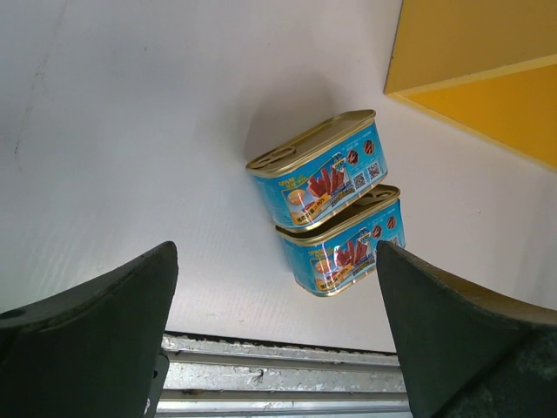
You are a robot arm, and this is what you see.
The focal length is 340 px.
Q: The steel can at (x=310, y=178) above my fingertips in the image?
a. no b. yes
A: b
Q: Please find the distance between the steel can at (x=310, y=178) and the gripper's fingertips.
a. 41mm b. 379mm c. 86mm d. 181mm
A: c
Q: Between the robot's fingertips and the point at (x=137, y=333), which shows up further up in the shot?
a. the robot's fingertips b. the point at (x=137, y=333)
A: a
